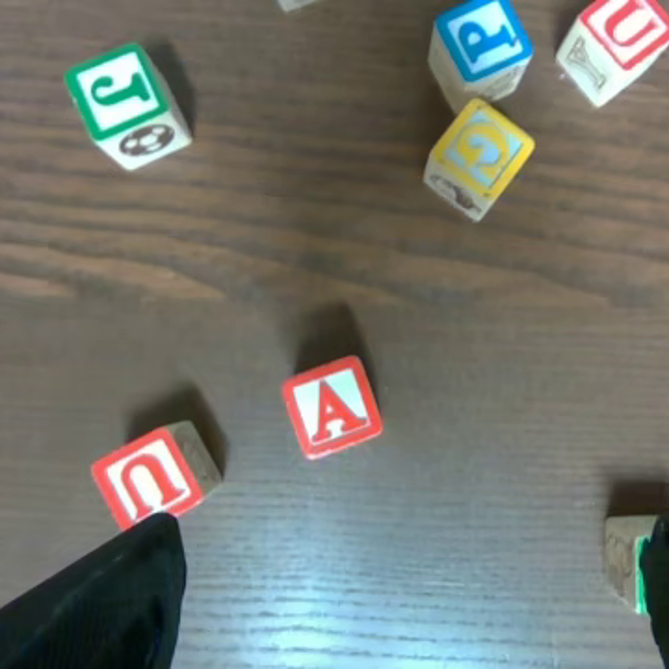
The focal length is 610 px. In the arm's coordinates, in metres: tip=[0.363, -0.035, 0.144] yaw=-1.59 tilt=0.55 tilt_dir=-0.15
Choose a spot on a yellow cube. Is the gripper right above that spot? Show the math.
Yellow cube: pixel (482, 153)
Spot straight below the gripper: (375, 451)
Offset right in the image ≈ 0.037 m
Offset up in the image ≈ 0.113 m
Image right, in the arm's axes = (cos(yaw), sin(yaw)) = (cos(-1.59), sin(-1.59)) = (-0.019, -1.000)
Image up, in the arm's axes = (-sin(yaw), cos(yaw)) = (1.000, -0.019)
Move = offset right × image right + offset up × image up = 0.037 × (-0.019, -1.000) + 0.113 × (1.000, -0.019) = (0.112, -0.039) m
New position = tip + move = (0.363, -0.035) + (0.112, -0.039) = (0.475, -0.074) m
Length of the move = √(0.112² + (-0.039)²) = 0.119 m
Lined up (within 0.02 m)? 0.119 ≥ 0.02, so no
